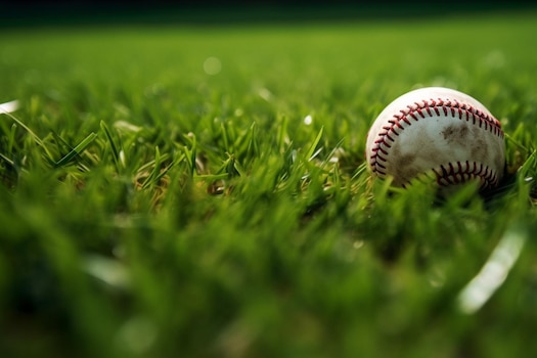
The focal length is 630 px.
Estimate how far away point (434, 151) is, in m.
0.332
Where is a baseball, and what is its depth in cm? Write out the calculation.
Pixel: (437, 140)
Endpoints: (367, 134), (503, 145)
Size in pixels = √((503 - 367)² + (145 - 134)²) = 136 px
Physical size ≈ 7.3 cm
Distance from the camera = focal length · physical size / size in pixels = 630 · 7.3 / 136 = 33.8 cm
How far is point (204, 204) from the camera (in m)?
0.304
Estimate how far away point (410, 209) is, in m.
0.301
